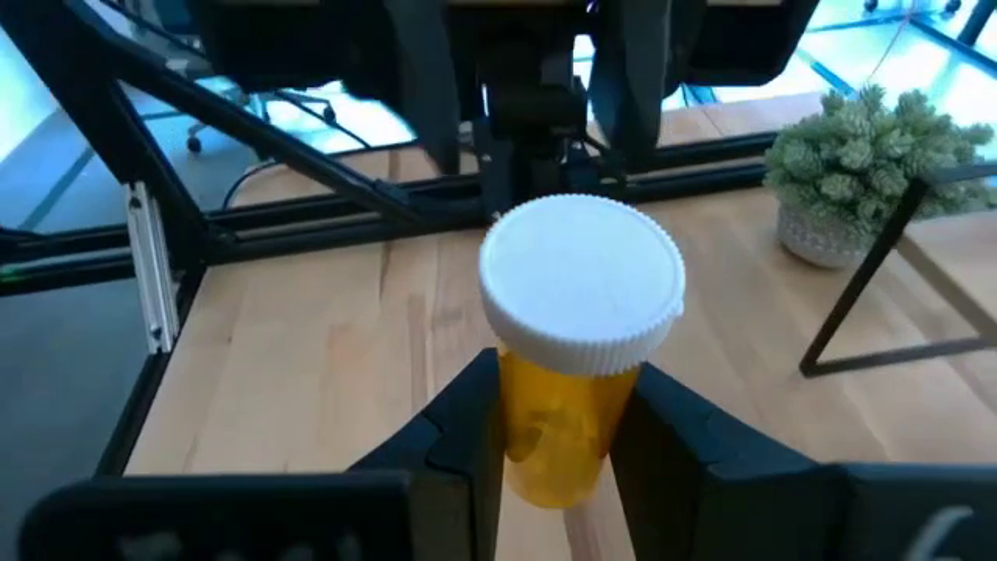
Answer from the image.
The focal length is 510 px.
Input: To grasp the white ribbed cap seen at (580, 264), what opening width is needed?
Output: 1.0 in or so.
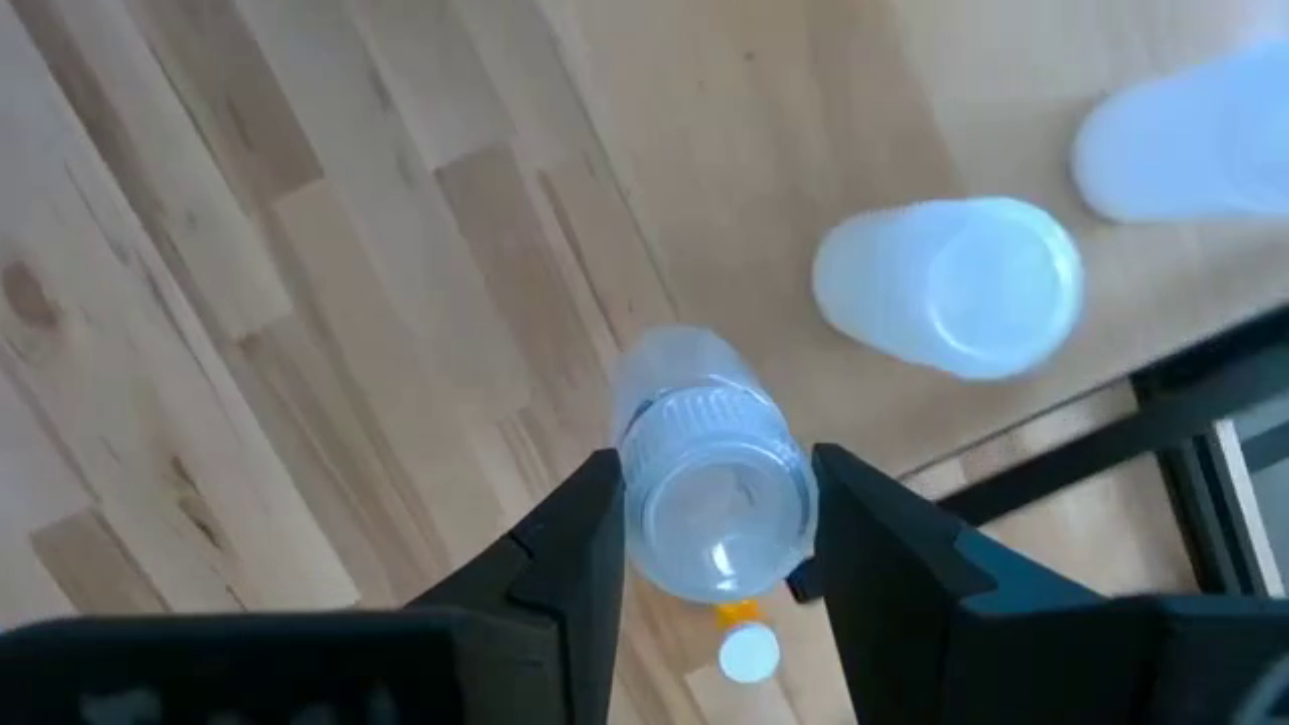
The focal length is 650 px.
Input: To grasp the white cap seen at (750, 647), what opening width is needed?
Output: 1.0 in or so.
